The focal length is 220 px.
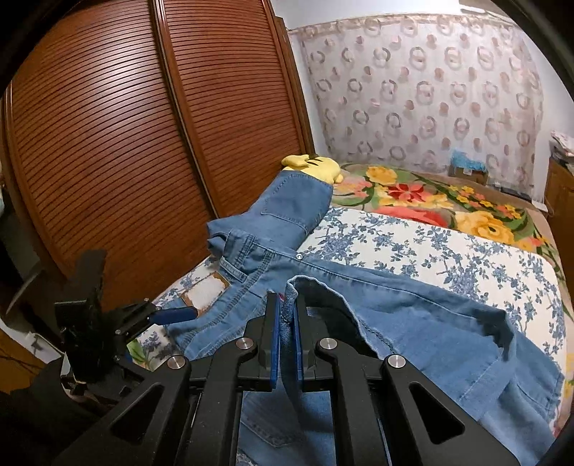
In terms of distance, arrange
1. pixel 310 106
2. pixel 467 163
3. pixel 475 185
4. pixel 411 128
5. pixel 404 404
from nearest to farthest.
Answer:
pixel 404 404, pixel 475 185, pixel 467 163, pixel 411 128, pixel 310 106

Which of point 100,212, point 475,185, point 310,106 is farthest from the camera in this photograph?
point 310,106

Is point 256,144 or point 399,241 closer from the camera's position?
point 399,241

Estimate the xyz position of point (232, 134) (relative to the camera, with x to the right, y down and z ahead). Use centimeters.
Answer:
(-23.4, -48.6, 88.6)

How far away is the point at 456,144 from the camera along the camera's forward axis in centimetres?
122.0

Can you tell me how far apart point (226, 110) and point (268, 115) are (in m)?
0.26

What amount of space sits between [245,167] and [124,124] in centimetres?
57.8

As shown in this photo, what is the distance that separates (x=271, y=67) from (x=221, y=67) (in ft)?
1.08

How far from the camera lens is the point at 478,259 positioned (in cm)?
27.6

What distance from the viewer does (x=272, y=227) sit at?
1.336ft

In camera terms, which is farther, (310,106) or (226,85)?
(310,106)

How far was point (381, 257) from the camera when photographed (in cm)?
33.5

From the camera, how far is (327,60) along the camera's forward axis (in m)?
1.41

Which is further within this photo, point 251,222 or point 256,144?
point 256,144

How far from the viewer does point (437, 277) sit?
0.28 m

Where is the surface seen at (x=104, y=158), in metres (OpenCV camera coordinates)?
(-0.610, -0.299, 0.546)

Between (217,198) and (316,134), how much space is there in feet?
4.81

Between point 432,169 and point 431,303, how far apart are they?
5.575ft

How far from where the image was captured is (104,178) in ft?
1.85

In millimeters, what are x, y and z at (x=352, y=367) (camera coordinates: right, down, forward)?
(22, 39, 66)

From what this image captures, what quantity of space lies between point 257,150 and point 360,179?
57.0 cm

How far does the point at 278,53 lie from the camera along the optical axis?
91.4cm

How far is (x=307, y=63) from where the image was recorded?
1.52 m
